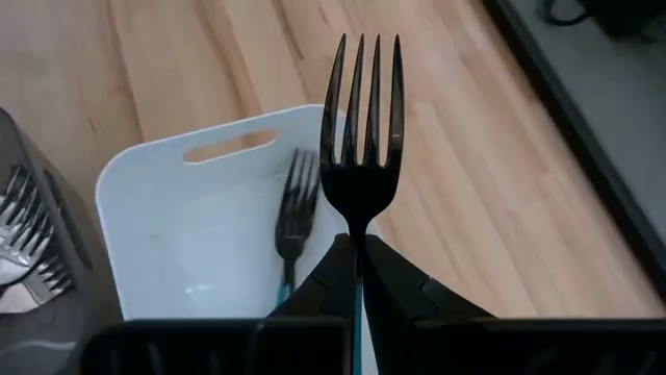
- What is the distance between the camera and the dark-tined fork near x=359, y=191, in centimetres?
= 9.9
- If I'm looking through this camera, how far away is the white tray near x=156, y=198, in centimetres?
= 21.8
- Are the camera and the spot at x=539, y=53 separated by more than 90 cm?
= No.
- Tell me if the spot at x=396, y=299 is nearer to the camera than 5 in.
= Yes.
